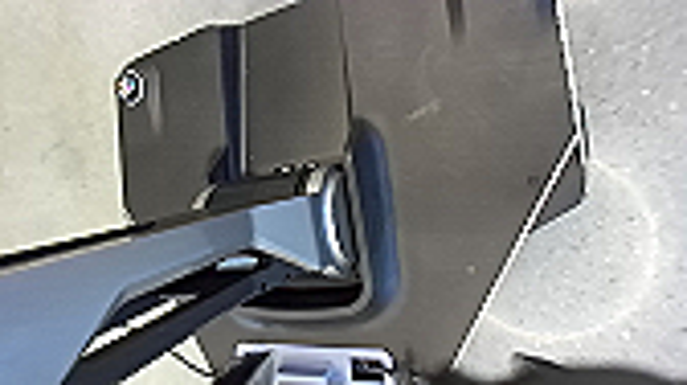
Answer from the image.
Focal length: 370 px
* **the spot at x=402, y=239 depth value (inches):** 16
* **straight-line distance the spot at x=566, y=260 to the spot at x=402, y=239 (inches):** 15
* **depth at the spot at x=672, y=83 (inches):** 22
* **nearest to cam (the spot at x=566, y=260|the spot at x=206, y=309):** spot at x=206, y=309
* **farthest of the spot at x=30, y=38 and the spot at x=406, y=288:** spot at x=30, y=38
